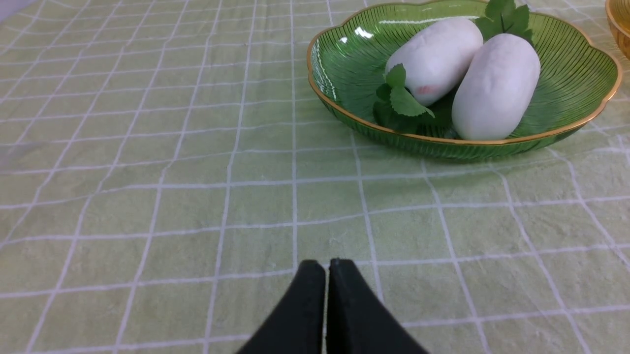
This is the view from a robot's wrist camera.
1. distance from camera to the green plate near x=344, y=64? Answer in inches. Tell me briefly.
The camera is separated from the green plate near x=344, y=64 by 16.2 in.
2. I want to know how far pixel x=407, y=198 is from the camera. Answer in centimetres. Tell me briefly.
The z-distance from the camera to pixel x=407, y=198 is 30.1 cm.
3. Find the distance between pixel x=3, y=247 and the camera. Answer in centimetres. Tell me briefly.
The depth of pixel x=3, y=247 is 28.6 cm.
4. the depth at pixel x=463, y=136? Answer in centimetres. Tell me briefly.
Measured from the camera, pixel x=463, y=136 is 31.8 cm away.
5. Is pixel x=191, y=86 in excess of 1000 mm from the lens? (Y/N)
N
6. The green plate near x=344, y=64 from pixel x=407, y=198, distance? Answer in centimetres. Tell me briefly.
Measured in 3D, the distance from the green plate near x=344, y=64 to pixel x=407, y=198 is 16.6 cm.
